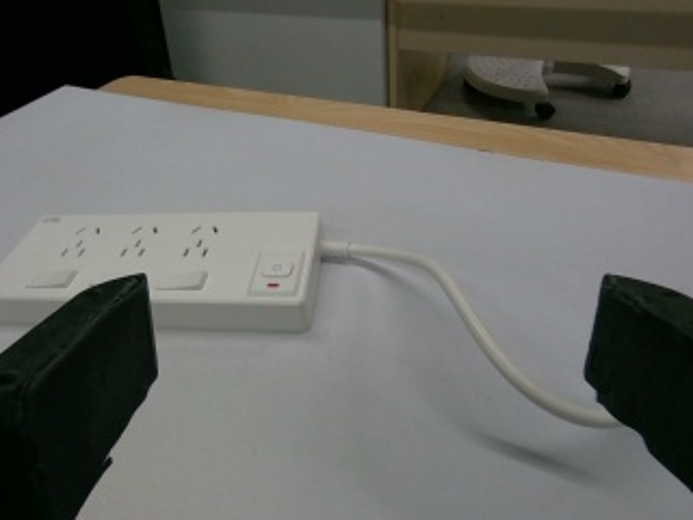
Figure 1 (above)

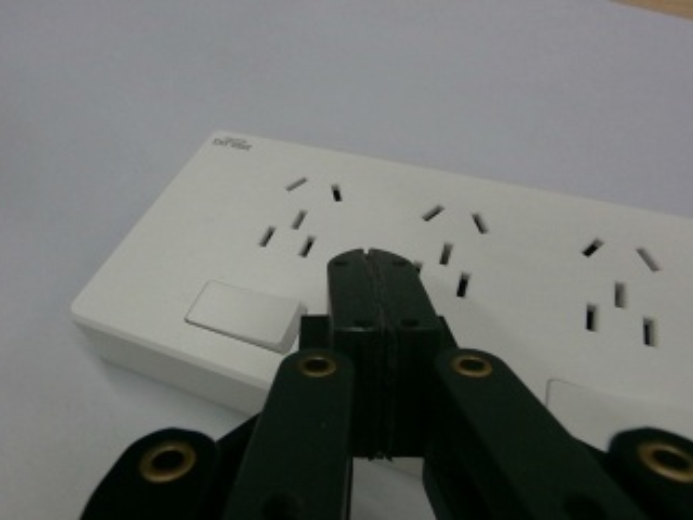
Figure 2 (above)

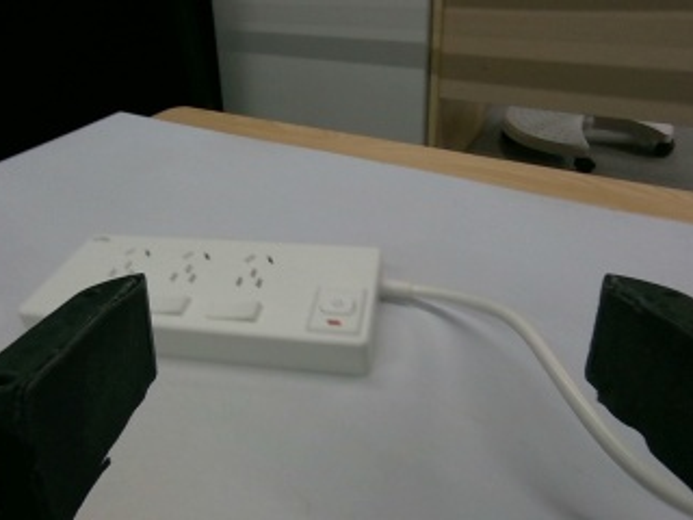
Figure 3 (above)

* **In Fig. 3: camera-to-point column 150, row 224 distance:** 39.3 cm
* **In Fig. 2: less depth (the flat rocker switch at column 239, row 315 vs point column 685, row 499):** point column 685, row 499
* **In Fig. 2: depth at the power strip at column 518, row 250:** 13.0 cm
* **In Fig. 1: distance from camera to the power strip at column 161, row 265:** 29.2 cm
